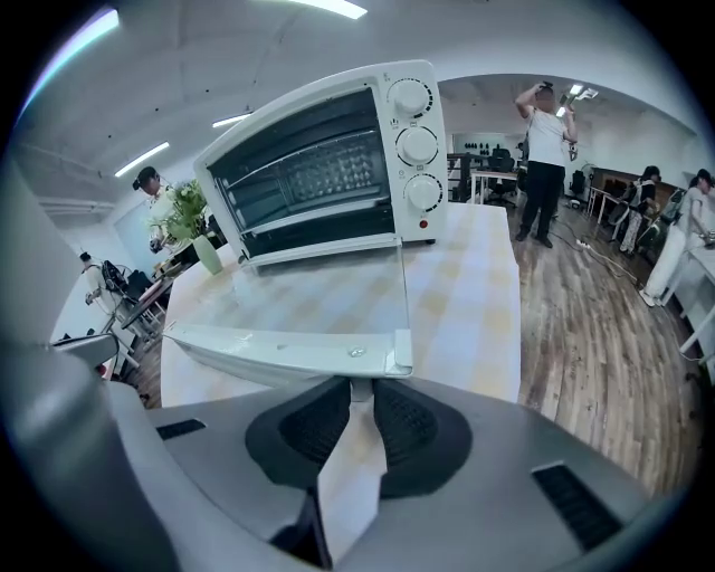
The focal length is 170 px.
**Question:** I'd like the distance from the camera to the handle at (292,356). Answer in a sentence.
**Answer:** The depth is 11.6 cm.

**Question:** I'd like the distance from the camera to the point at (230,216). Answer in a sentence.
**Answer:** The depth is 28.4 cm.

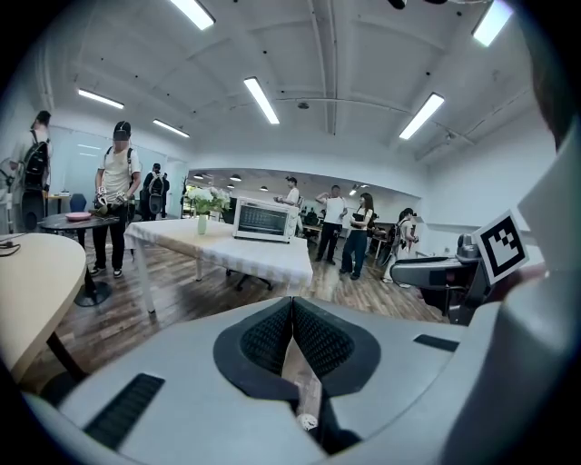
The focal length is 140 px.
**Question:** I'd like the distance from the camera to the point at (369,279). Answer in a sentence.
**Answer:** The depth is 277.4 cm.

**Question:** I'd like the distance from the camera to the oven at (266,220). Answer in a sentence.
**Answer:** The depth is 96.6 cm.

